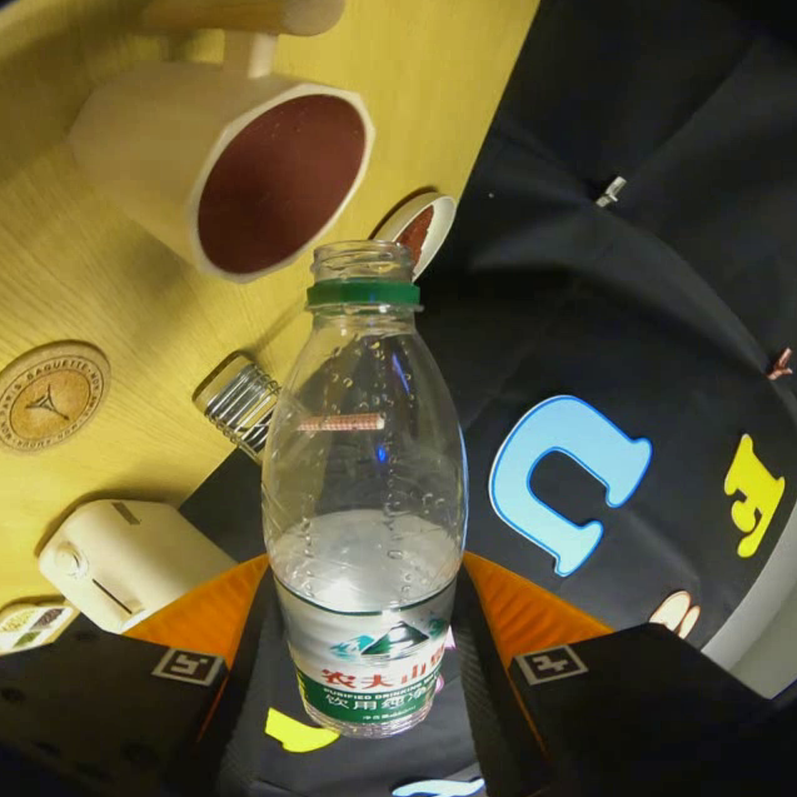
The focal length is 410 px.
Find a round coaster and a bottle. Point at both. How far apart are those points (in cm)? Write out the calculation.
Round coaster: at (46, 395), depth ~ 19.9 cm
Bottle: at (365, 471), depth ~ 9.6 cm
Offset in the image plane ~ 20.4 cm
Depth offset = 19.9 - 9.6 = 10.3 cm
Total distance = sqrt(offset in the image plane**2 + depth offset**2) = sqrt(20.4**2 + 10.3**2) = 22.9 cm
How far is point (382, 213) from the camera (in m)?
0.428
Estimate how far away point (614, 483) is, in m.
0.666
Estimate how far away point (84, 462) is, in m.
0.273
